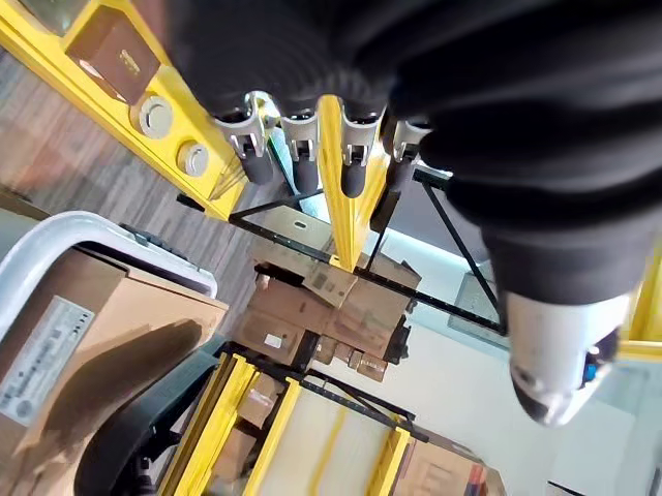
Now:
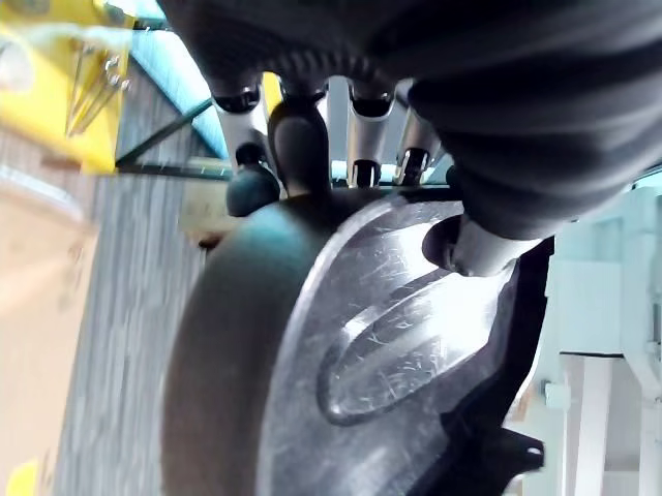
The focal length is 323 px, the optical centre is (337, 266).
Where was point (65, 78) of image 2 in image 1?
[223, 161]
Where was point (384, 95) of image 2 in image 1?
on the gripper
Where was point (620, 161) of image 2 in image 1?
on the gripper
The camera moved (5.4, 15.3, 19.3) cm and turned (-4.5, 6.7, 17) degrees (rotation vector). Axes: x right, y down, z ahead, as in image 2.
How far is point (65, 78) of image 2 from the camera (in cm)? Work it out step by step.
In image 1: (223, 161)
Lens distortion: small
Corrected for the turn = (223, 161) rotated by (4.5, -6.7, -17) degrees = (143, 173)
Disparity in y = 173 - 78 = 95 px
Pixels from centre = 173 - 266 = -93 px
Depth = (focal length * move down - pixels from centre * move ahead) / disparity = (323 * 15.3 - (-93) * 19.3) / 95 = (4941.9 - (-1794.9)) / 95 = 6736.8 / 95 = 70.9 cm
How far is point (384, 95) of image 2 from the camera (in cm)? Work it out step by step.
In image 1: it moves with the camera, so can't triangulate
Estimated depth ~ 11.4 cm
